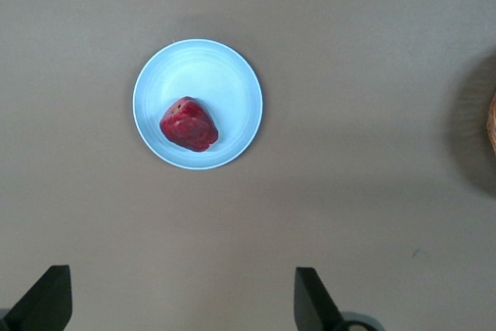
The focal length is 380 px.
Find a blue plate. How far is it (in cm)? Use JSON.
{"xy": [200, 69], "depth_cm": 58.7}
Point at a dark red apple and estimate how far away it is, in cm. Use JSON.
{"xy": [187, 124], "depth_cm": 54.1}
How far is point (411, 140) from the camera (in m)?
0.589
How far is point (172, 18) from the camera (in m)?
0.581
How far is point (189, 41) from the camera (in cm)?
57.1
